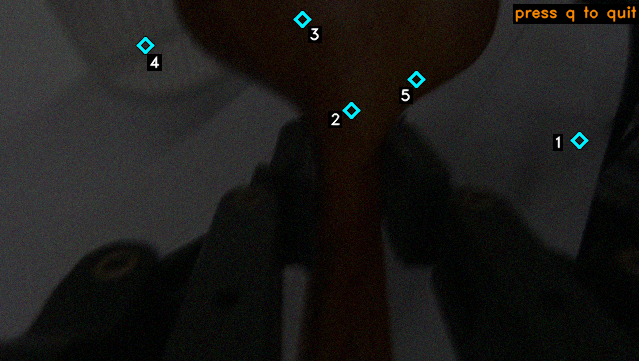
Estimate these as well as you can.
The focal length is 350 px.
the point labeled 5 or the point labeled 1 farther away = point labeled 1
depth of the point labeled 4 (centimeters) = 21.3
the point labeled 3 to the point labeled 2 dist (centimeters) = 2.5
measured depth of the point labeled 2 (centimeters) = 9.0
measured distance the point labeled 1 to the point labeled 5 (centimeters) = 26.7
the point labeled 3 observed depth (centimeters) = 8.5
